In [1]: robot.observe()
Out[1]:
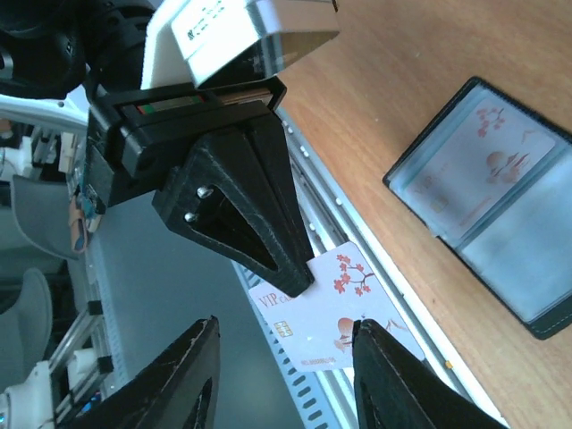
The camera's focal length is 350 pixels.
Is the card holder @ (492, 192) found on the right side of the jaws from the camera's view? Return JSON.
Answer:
{"estimate": true}
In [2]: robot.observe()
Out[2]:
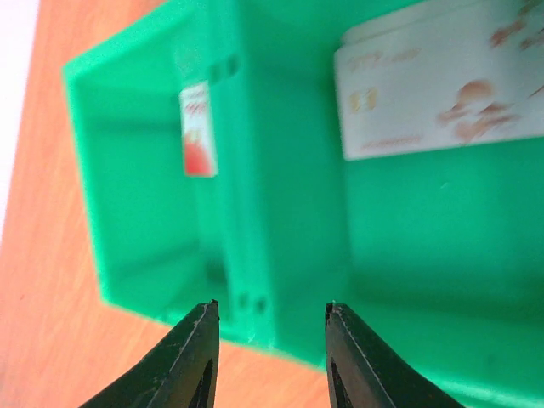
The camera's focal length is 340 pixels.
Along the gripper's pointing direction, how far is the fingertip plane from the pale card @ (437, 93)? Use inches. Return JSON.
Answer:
{"estimate_in": 2.9}
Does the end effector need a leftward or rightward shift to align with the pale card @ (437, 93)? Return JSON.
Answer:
{"estimate": "right"}
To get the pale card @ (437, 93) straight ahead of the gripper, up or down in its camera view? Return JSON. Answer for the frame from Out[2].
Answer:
{"estimate": "up"}
